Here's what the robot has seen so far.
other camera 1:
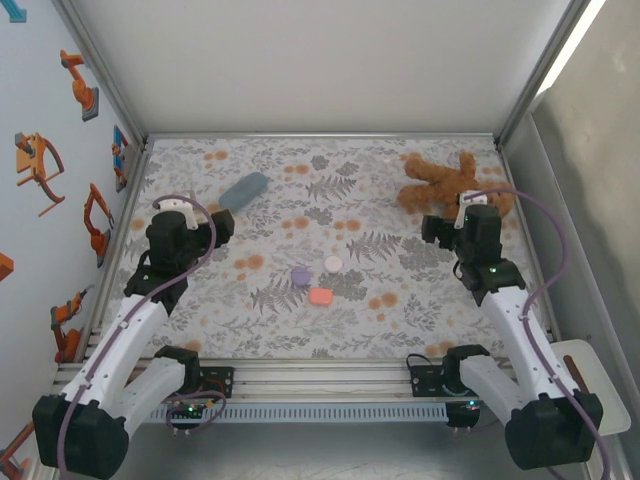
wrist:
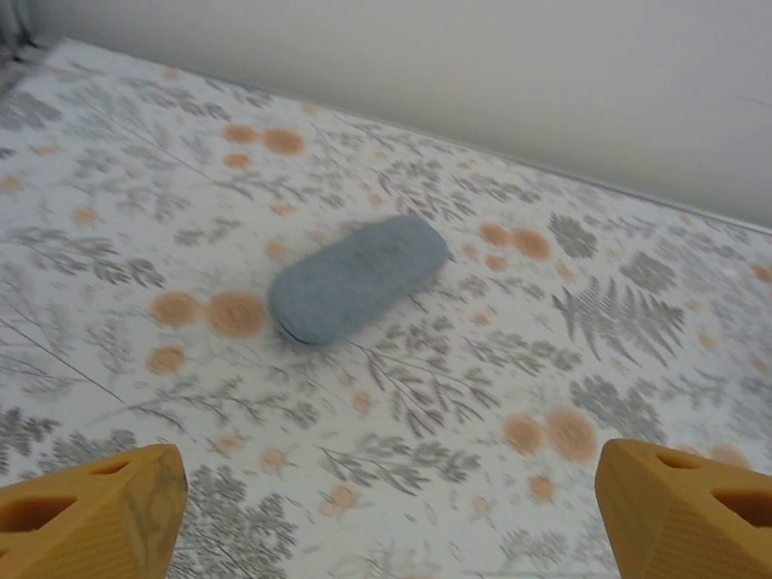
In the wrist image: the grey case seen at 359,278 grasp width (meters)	0.062
